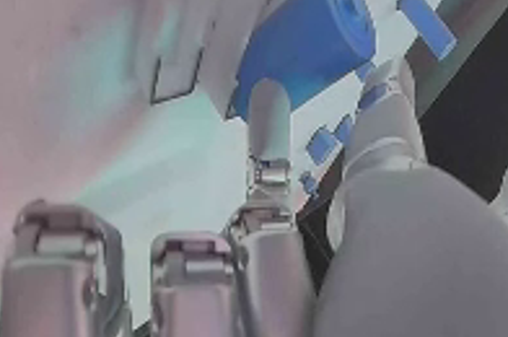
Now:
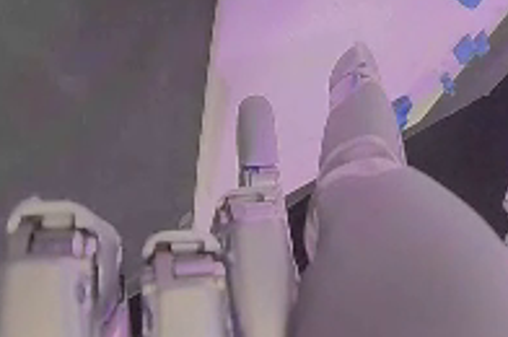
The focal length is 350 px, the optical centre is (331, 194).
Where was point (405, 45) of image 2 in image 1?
[217, 168]
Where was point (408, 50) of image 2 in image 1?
[227, 171]
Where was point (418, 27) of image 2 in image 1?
[228, 145]
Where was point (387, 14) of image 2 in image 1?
[152, 154]
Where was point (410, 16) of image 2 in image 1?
[203, 141]
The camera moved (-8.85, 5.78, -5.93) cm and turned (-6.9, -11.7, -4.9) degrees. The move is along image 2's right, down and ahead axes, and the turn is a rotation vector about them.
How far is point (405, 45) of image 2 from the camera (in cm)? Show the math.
Match in image 1: (217, 168)
Lens distortion: too large to triangulate
Estimated depth ≈ 28.3 cm
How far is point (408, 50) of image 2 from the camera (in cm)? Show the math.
Match in image 1: (227, 171)
Lens distortion: too large to triangulate
Estimated depth ≈ 29.6 cm
